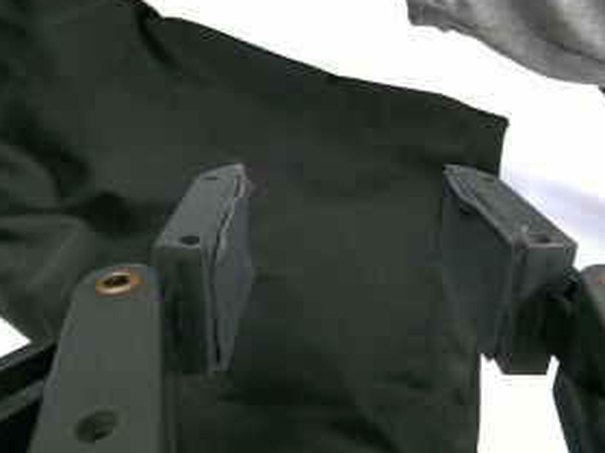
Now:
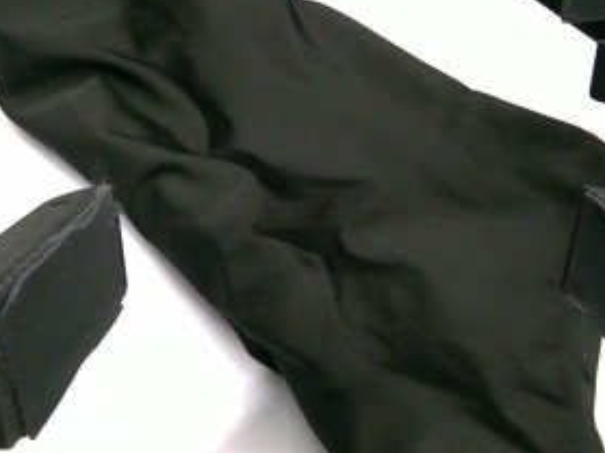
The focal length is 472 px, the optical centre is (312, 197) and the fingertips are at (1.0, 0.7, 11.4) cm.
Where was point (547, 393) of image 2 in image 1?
[410, 379]
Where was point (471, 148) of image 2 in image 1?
[343, 136]
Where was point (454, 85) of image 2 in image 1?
[320, 76]
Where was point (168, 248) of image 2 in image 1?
[8, 314]
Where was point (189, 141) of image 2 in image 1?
[32, 198]
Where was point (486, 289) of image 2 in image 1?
[356, 281]
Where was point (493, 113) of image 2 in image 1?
[361, 97]
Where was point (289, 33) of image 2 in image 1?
[144, 57]
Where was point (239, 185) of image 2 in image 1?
[68, 237]
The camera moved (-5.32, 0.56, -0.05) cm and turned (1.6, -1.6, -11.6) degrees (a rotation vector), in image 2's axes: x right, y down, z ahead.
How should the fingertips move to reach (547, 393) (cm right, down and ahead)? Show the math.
Match in image 1: (410, 379)
Lens distortion: small
With the camera's turn undone = (410, 379) rotated by (-1.6, 1.6, 11.6) degrees = (384, 413)
Shift in x = 384 - 547 = -163 px
Pixels from centre = 384 - 312 = 72 px
Depth = (focal length * move right - pixels from centre * move ahead) / shift = (472 * (-5.32) - 72 * (-0.05)) / (-163) = (-2511.04 - (-3.6)) / (-163) = -2507.44 / (-163) = 15.4 cm
Right of the camera = (x - centre x) * depth / focal length = (547 - 312) * 15.4 / 472 = 7.7 cm
Down from the camera = (y - centre y) * depth / focal length = (393 - 197) * 15.4 / 472 = 6.4 cm
Offset = (right, down, depth) - fingertips = (7.7, 6.4, 15.4) - (1.0, 0.7, 11.4) = (6.7, 5.7, 4.0) cm
Between the fingers? no
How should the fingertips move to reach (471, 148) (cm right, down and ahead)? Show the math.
Match in image 1: (343, 136)
Lens distortion: small
With the camera's turn undone = (343, 136) rotated by (-1.6, 1.6, 11.6) degrees = (366, 158)
Shift in x = 366 - 471 = -105 px
Pixels from centre = 366 - 312 = 54 px
Depth = (focal length * move right - pixels from centre * move ahead) / shift = (472 * (-5.32) - 54 * (-0.05)) / (-105) = (-2511.04 - (-2.7)) / (-105) = -2508.34 / (-105) = 23.9 cm
Right of the camera = (x - centre x) * depth / focal length = (471 - 312) * 23.9 / 472 = 8.1 cm
Down from the camera = (y - centre y) * depth / focal length = (148 - 197) * 23.9 / 472 = -2.5 cm
Offset = (right, down, depth) - fingertips = (8.1, -2.5, 23.9) - (1.0, 0.7, 11.4) = (7.1, -3.2, 12.5) cm
Between the fingers? no
